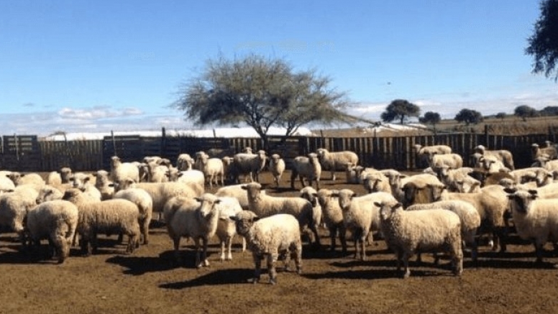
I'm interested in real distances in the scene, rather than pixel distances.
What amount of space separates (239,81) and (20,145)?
16116mm

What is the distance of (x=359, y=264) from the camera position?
35.1ft

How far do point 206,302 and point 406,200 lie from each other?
6.27 meters

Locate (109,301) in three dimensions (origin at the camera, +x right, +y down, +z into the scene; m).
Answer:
(-2.84, 2.42, 8.92)

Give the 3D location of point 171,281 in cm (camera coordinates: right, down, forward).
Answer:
(-200, 231, 989)

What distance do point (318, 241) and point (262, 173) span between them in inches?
683

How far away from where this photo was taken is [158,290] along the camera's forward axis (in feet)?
30.7

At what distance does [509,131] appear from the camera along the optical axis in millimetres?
42618

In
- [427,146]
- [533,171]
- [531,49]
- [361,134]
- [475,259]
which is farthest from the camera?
[361,134]

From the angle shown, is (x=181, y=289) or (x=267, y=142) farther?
(x=267, y=142)

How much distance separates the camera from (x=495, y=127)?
43.3 metres

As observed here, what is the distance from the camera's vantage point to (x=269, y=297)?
8.72 m

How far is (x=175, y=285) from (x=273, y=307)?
222cm

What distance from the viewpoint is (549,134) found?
27.1 metres

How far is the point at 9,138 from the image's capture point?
123 ft

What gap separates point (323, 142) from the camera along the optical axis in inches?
1221

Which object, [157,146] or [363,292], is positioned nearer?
[363,292]

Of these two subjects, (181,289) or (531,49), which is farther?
(531,49)

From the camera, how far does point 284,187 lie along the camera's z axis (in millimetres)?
23560

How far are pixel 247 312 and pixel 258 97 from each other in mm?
27748

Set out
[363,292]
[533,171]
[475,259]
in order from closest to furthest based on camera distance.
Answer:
1. [363,292]
2. [475,259]
3. [533,171]

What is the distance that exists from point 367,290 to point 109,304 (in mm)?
4295

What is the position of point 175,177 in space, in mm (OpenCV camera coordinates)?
(-3553, 693, 18317)
